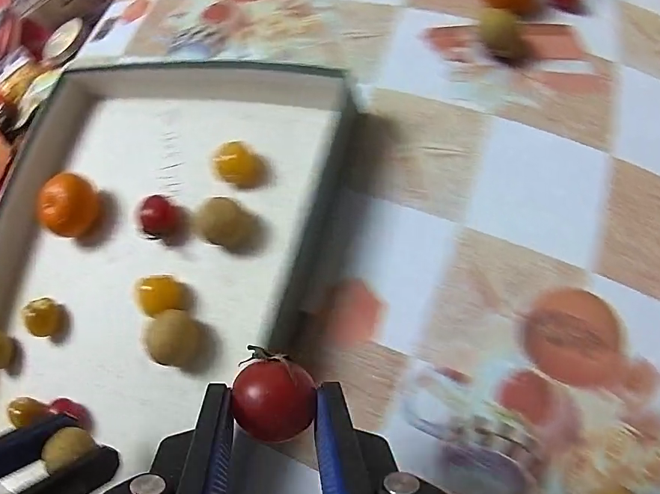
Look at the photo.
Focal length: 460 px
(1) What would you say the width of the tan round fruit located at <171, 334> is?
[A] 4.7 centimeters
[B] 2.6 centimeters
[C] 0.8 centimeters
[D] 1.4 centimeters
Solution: B
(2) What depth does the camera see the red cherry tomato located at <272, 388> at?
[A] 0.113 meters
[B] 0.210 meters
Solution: A
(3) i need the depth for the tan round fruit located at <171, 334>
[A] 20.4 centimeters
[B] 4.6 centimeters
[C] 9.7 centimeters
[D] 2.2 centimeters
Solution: A
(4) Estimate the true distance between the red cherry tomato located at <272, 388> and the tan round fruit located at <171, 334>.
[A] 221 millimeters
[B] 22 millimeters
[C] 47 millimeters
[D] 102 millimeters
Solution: D
